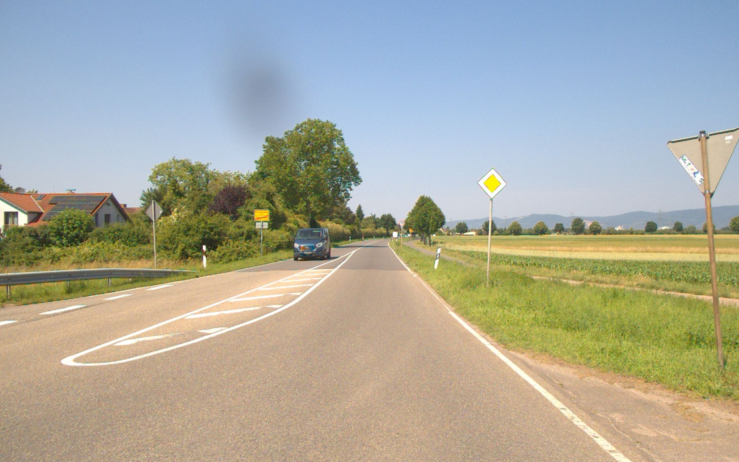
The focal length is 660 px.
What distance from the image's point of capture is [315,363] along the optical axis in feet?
25.6

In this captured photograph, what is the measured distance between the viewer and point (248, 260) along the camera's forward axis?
37.9 m

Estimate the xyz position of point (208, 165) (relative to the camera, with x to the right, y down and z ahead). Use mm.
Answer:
(-15413, -6007, 63503)

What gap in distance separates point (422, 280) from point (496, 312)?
10.5 meters

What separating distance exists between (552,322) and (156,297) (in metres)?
10.6

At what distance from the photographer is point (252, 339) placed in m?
9.59

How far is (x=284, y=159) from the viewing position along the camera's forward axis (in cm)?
7917

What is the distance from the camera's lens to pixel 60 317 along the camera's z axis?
44.9ft

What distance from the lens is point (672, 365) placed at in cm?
745

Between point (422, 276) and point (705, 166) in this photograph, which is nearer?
point (705, 166)

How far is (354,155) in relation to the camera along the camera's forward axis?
76483mm

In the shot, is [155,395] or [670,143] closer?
[155,395]

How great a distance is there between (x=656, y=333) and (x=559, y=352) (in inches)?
125

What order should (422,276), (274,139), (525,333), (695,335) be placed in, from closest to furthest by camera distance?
(525,333)
(695,335)
(422,276)
(274,139)

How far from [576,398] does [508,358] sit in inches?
76.9

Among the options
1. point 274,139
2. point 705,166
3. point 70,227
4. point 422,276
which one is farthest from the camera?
point 274,139

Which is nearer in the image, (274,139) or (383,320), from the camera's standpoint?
(383,320)

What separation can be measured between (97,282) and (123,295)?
109 inches

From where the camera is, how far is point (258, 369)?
7449 millimetres

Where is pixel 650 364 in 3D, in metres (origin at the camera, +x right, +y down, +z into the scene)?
(3.22, 1.46, 7.49)

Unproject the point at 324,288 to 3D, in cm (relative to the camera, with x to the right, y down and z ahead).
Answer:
(-128, 155, 1886)

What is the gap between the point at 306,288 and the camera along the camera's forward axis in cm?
1882

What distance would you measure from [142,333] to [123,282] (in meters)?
12.0
